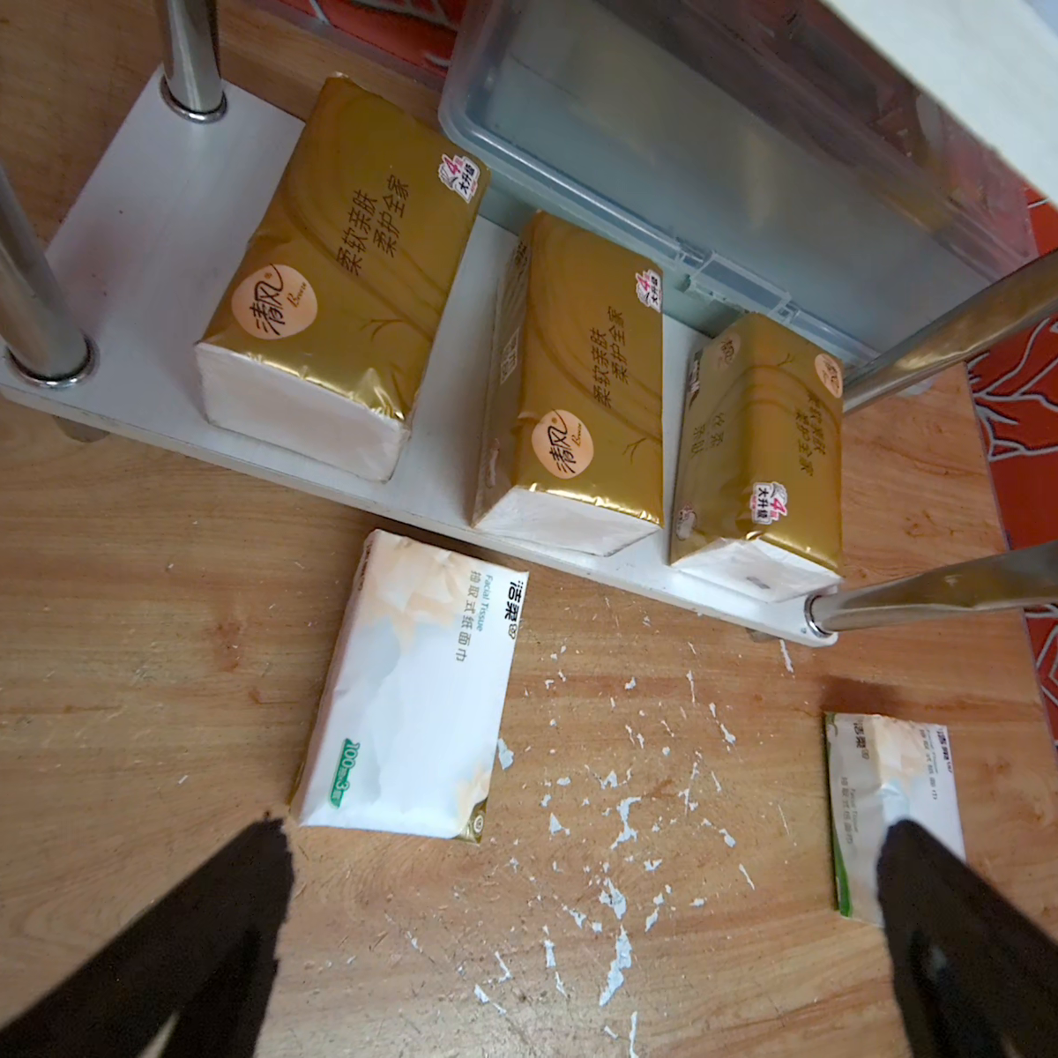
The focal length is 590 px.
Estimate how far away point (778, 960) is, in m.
0.409
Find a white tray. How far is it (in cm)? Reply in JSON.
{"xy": [145, 251], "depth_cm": 28.6}
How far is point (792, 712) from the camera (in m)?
0.478
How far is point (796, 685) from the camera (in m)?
0.489
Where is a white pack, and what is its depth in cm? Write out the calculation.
Pixel: (398, 762)
Endpoints: (329, 673), (500, 721)
Size in the image = sqrt((500 - 329)^2 + (721 - 673)^2) = 178 px
True size: about 8.9 cm
Depth = focal length * true size / size in the image = 590 * 8.9 / 178 = 29.5 cm
